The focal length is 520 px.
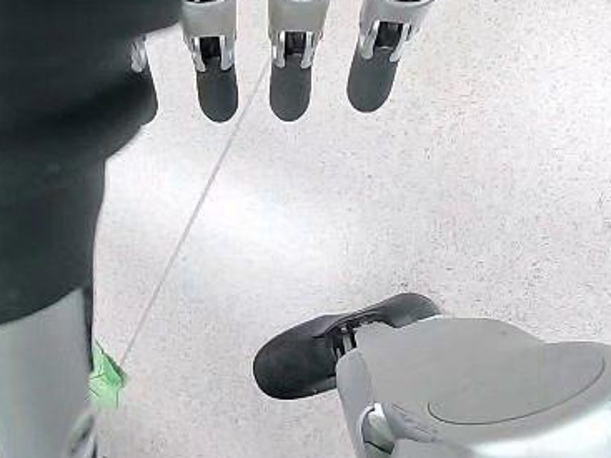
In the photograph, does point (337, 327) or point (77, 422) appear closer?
point (77, 422)

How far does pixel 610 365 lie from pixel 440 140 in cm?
36.3

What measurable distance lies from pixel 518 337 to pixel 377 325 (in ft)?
0.83

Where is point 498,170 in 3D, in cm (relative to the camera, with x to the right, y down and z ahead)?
(16.6, -5.1, 50.2)

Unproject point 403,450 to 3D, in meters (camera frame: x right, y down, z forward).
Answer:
(0.028, 0.065, 0.161)

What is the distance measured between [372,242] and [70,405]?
462mm

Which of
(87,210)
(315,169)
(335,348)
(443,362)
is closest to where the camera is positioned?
(87,210)

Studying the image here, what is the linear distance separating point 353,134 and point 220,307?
0.736ft

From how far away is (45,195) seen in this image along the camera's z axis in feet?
0.18

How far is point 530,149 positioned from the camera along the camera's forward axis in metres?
0.50

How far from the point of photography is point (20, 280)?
5.7 cm

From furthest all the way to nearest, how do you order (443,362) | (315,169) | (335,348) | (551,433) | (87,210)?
1. (315,169)
2. (335,348)
3. (443,362)
4. (551,433)
5. (87,210)

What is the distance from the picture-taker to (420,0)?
0.14 m

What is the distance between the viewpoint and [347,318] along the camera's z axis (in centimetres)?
49.9

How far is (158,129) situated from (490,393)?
1.645ft

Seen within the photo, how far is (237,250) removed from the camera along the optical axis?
0.56 m

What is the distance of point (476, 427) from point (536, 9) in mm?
444

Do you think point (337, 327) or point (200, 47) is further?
point (337, 327)

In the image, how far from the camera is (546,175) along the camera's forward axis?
492mm

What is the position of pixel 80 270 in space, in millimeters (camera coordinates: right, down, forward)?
(-29, 5, 64)

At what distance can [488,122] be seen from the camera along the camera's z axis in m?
0.51

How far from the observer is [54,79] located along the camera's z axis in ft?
0.16

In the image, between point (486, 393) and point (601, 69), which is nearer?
point (486, 393)
